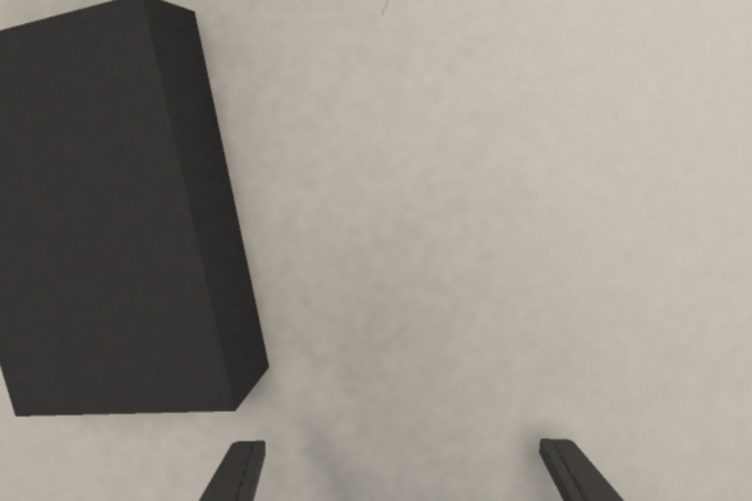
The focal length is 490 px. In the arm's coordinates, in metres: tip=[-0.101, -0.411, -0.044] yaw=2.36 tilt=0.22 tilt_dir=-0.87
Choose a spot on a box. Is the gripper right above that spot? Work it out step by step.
Box: at (97, 210)
Going straight down, the gripper lands at: (412, 393)
Gap right in the image ≈ -0.077 m
Gap up in the image ≈ 0.055 m
Image right, in the arm's axes = (cos(yaw), sin(yaw)) = (cos(2.36), sin(2.36)) = (-0.710, 0.704)
Image up, in the arm's axes = (-sin(yaw), cos(yaw)) = (-0.704, -0.710)
Move = gap right × image right + gap up × image up = -0.077 × (-0.710, 0.704) + 0.055 × (-0.704, -0.710) = (0.016, -0.093) m
Target = tip + move = (-0.101, -0.411) + (0.016, -0.093) = (-0.085, -0.504) m
Distance to move = √(0.016² + (-0.093)²) = 0.094 m
Lined up (within 0.02 m)? 0.094 ≥ 0.02, so no
